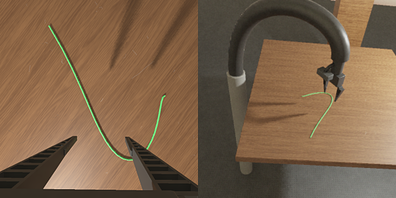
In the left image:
<question>Depth to the point at [14, 43], please. (in mm) No need to be exact.</question>
<answer>Around 196 millimeters.</answer>
<question>Depth-wise, which is further back, the point at [166, 62] or the point at [21, 104]?</question>
<answer>The point at [21, 104].</answer>
<question>what's the real distance the point at [174, 72] to the point at [148, 57]
(in mm) No need to be exact.</question>
<answer>Around 58 millimeters.</answer>
<question>How far into the scene is the point at [46, 66], counting from the camera? (in mm) No need to be exact.</question>
<answer>Around 192 millimeters.</answer>
<question>Less than 300 millimeters between the lens and the point at [31, 4]?</question>
<answer>Yes.</answer>
<question>At what distance from the camera does the point at [174, 72] appear? (in mm) No need to be exact.</question>
<answer>Around 171 millimeters.</answer>
<question>Give me the depth of the point at [148, 57]. (in mm) No need to be exact.</question>
<answer>Around 175 millimeters.</answer>
<question>Quick check: how far is the point at [166, 62] from the point at [46, 66]? (in mm) No need to be exact.</question>
<answer>Around 226 millimeters.</answer>
